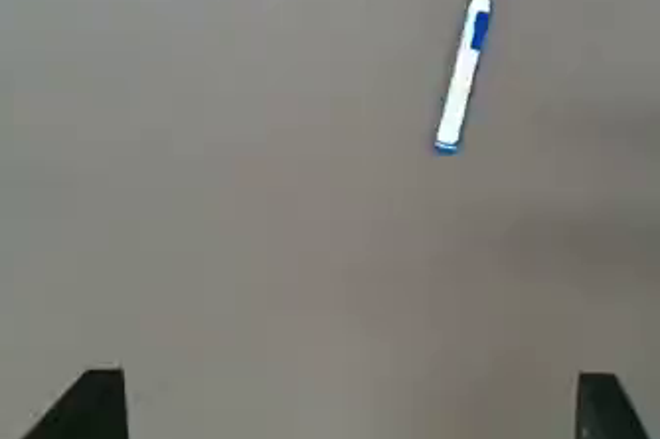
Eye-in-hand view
Compute the lateral displacement of the marker from the center of the fingertips. Give it in cm.
right 6.1 centimeters
How far forward until the jaws are level with the marker? Give it in cm.
41.6 centimeters
